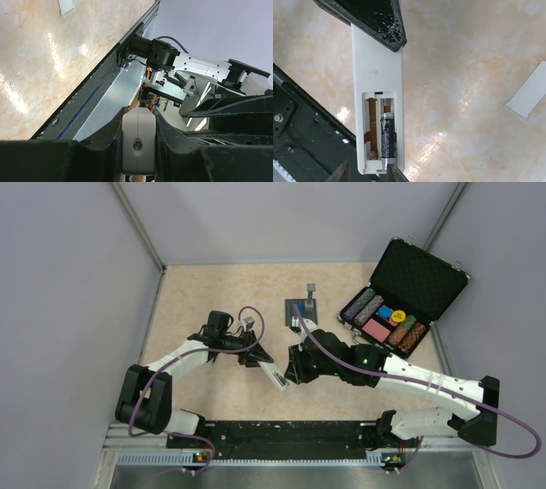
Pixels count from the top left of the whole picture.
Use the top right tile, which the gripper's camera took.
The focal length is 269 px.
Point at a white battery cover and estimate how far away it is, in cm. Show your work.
Location: (534, 91)
Edge pixels: (525, 80), (543, 95)
Apparent size = √((543 − 525)² + (95 − 80)²) = 23 px
True size ≈ 2.5 cm
Depth = focal length × true size ÷ apparent size = 269 × 2.5 ÷ 23 = 29.2 cm
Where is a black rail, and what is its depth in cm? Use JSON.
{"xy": [317, 148], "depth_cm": 41.1}
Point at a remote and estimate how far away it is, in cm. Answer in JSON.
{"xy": [378, 67], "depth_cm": 18.6}
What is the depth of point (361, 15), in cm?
17.1
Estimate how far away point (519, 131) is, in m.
0.297
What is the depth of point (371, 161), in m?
0.200
